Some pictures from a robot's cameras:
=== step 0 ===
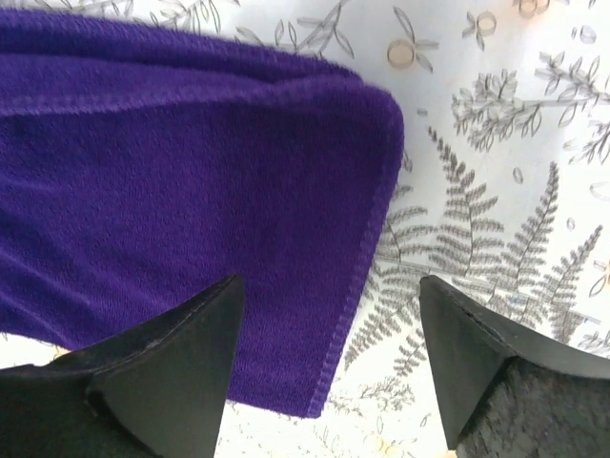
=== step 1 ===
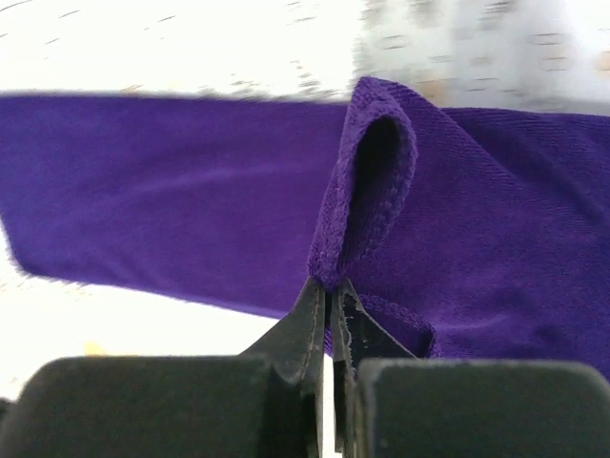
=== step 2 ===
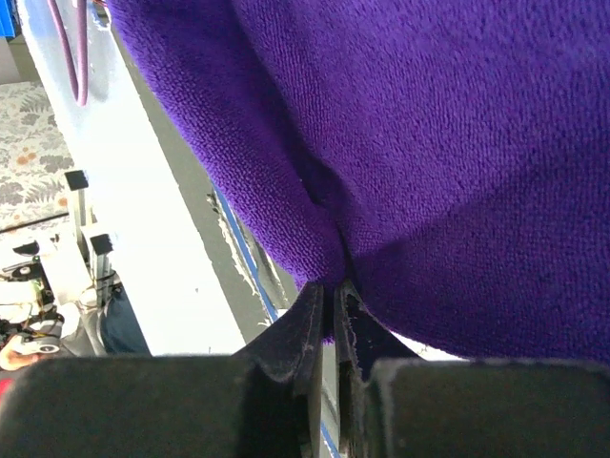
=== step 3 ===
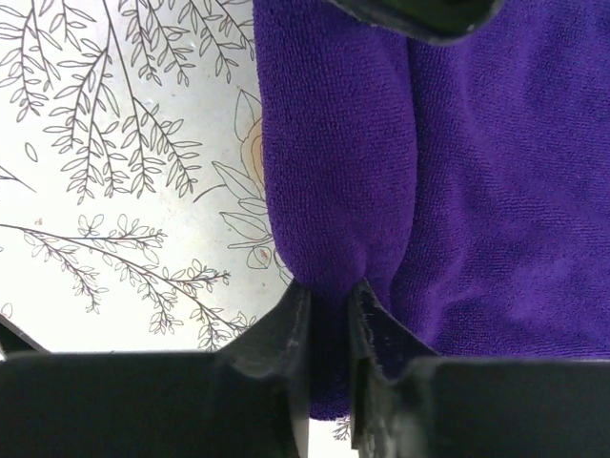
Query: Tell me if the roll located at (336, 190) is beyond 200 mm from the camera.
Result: No
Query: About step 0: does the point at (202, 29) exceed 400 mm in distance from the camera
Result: No
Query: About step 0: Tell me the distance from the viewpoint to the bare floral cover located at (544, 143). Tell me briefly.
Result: Maybe 133 mm.
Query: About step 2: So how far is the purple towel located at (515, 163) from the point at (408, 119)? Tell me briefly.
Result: Looks like 30 mm.
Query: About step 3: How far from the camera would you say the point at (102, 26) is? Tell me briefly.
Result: The point at (102, 26) sits about 122 mm away.
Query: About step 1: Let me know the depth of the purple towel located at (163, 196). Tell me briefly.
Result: Approximately 279 mm.
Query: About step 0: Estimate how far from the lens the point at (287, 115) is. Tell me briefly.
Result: 141 mm from the camera.
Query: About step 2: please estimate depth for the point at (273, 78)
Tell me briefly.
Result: It's 136 mm away.
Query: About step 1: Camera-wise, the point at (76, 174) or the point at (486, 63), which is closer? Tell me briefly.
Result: The closer one is the point at (486, 63).
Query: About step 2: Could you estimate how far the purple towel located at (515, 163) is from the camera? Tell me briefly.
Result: Roughly 84 mm from the viewpoint.
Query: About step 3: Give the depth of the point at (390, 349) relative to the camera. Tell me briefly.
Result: Maybe 80 mm.
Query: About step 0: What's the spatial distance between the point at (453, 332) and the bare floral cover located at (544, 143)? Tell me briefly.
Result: roughly 75 mm
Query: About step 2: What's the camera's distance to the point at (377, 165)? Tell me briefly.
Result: About 116 mm.
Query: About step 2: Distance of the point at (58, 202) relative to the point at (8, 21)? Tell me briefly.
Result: About 1084 mm apart.
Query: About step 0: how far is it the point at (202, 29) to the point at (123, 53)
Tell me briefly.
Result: I'd say 28 mm.
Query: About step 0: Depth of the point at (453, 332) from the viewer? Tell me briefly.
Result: Its depth is about 105 mm.
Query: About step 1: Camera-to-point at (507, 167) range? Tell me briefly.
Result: It's 194 mm away.
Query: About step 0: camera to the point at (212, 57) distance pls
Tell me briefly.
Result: 142 mm from the camera.
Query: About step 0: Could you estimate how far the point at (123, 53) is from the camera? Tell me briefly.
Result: Roughly 147 mm from the viewpoint.
